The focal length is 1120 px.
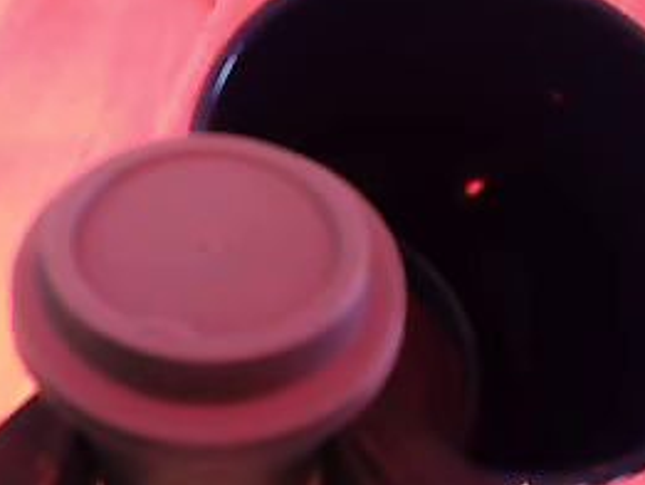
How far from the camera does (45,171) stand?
25.4cm

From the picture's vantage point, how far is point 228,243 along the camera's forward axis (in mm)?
95

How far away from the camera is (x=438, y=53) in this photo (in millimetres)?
199

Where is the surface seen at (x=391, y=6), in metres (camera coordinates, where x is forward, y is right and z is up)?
(0.187, 0.012, 0.039)

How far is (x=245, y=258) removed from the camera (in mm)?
94

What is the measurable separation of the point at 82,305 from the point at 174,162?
0.02 meters

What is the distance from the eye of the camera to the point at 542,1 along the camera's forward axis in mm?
183

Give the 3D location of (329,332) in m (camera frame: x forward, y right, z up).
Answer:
(0.089, 0.000, -0.007)

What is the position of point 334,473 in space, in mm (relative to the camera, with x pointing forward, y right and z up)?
(114, 1, -22)

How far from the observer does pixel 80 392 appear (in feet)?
0.29

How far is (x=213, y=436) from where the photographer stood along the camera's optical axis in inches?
3.46

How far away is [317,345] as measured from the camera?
0.292 ft

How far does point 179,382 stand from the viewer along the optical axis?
0.286 feet
